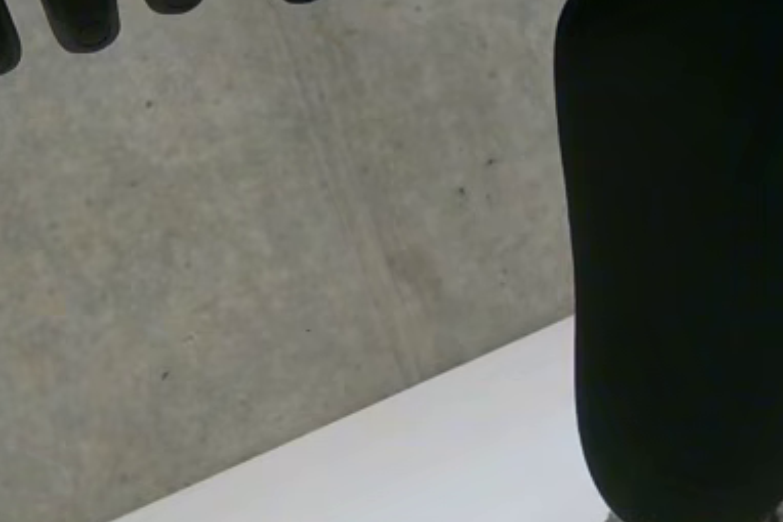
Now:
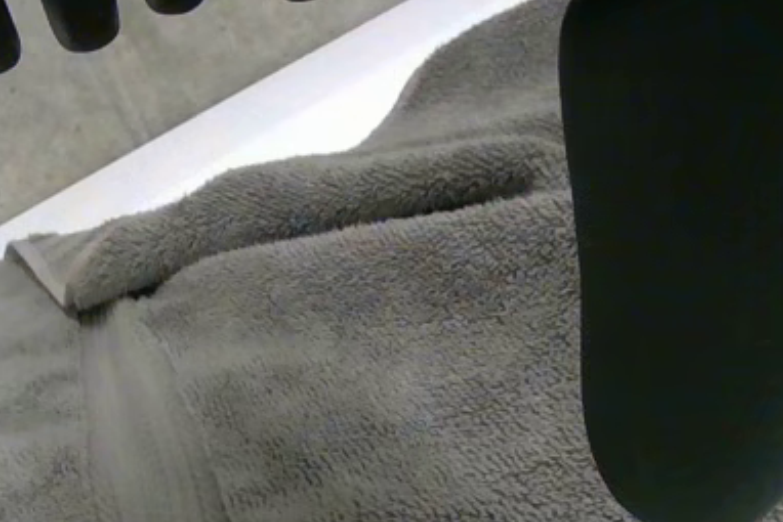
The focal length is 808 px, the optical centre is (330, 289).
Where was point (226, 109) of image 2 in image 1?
[496, 363]
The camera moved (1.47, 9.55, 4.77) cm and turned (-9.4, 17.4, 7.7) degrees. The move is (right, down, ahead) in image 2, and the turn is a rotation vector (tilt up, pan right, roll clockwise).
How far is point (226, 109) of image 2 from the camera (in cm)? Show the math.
Match in image 1: (496, 363)
Lens distortion: small
Corrected for the turn = (496, 363) rotated by (9.4, -17.4, -7.7) degrees = (248, 223)
Disparity in y = 223 - 109 = 114 px
Pixels from centre = 223 - 289 = -66 px
Depth = (focal length · move down - pixels from centre · move ahead) / disparity = (808 · 9.55 - (-66) · 4.77) / 114 = (7716.4 - (-314.82)) / 114 = 8031.22 / 114 = 70.4 cm
